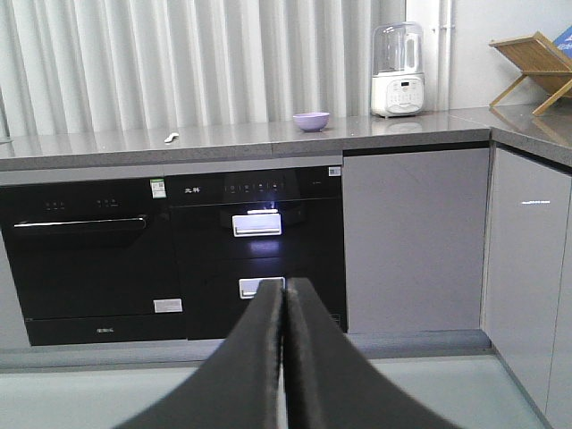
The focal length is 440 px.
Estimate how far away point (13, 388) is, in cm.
159.4
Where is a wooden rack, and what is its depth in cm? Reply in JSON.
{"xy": [536, 63], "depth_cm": 165.6}
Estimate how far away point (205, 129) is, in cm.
188.2
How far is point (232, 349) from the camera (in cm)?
8.1
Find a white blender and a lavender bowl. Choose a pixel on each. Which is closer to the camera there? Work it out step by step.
White blender: pixel (398, 72), depth: about 177.6 cm
Lavender bowl: pixel (312, 121), depth: about 152.5 cm
Comparison: 152.5 < 177.6
Answer: lavender bowl
